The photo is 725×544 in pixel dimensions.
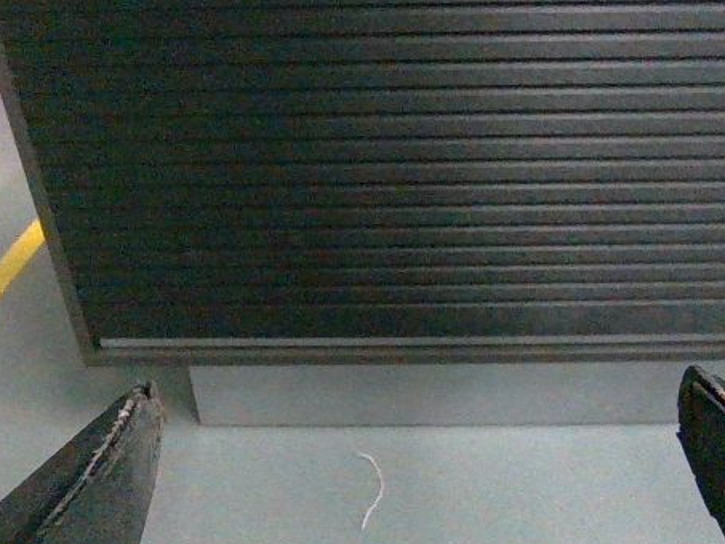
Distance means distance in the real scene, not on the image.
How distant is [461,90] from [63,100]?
1.133 feet

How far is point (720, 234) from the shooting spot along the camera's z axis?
61.5 cm

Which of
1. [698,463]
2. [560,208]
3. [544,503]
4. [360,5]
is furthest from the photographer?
[544,503]

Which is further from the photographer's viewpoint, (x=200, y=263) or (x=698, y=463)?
(x=200, y=263)

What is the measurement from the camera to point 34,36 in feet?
1.711

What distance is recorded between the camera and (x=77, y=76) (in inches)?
21.23

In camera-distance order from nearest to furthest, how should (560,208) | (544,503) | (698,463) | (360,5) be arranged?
(698,463) < (360,5) < (560,208) < (544,503)

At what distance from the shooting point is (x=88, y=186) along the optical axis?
59.7cm

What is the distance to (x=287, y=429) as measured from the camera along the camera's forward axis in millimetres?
826

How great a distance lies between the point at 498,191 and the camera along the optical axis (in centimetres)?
59.2

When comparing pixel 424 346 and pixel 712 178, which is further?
pixel 424 346

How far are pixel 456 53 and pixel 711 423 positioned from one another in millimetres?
479

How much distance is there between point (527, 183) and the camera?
59.0cm

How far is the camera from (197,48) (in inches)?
20.67

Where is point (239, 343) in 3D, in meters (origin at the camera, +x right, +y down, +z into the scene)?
(-0.134, 0.077, 0.702)

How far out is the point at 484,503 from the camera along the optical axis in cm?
73.6

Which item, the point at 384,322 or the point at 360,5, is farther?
the point at 384,322

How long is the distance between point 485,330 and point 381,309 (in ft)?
0.368

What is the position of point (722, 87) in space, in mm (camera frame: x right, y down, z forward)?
(306, -158, 540)

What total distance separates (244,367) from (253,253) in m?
0.147

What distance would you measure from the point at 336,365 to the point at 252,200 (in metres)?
0.213

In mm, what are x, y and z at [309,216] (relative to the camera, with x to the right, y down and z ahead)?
(-50, -53, 609)

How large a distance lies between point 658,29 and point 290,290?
40.6 cm
